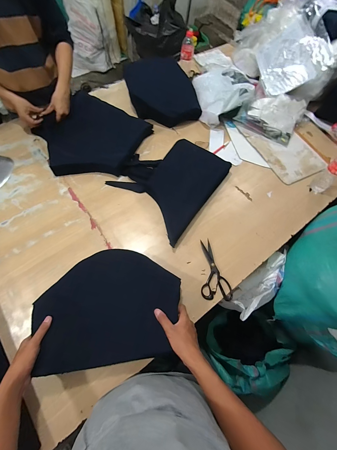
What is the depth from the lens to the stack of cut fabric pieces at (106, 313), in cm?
58.6
